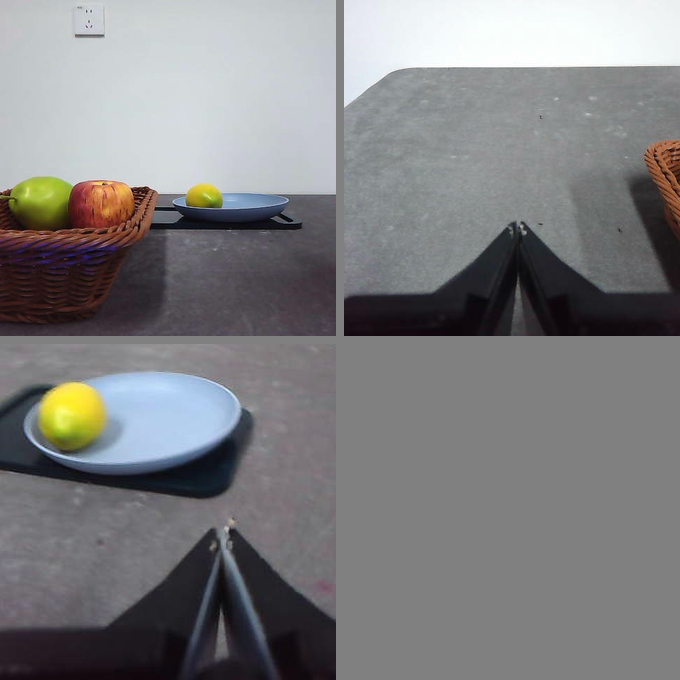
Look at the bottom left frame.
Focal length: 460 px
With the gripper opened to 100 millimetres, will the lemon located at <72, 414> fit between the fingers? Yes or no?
Yes

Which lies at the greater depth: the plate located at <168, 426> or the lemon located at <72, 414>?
The plate

